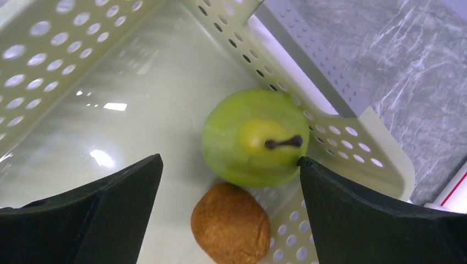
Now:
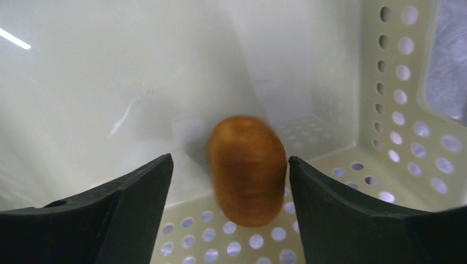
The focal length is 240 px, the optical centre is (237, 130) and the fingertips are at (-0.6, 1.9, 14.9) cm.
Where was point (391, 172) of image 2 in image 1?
[351, 167]
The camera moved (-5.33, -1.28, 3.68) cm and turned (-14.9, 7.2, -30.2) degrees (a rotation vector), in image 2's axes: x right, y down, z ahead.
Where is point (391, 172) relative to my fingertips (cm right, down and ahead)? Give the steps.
Same point in image 1: (351, 167)
Lens distortion: small
Corrected for the turn = (351, 167) rotated by (14.9, -7.2, 30.2) degrees = (298, 148)
Parallax in x = 298 − 391 = -93 px
Pixels from centre = 298 − 237 = 61 px
Depth = (focal length × move right − pixels from centre × move ahead) / parallax = (240 × (-5.33) − 61 × 3.68) / (-93) = (-1279.2 − 224.48) / (-93) = -1503.68 / (-93) = 16.2 cm
Right of the camera ≈ 10.6 cm
Down from the camera ≈ 2.8 cm
Offset = (right, down, depth) − fingertips = (10.6, 2.8, 16.2) − (-0.6, 1.9, 14.9) = (11.2, 0.9, 1.3) cm
If I closed now, would that point be between the fingertips? no
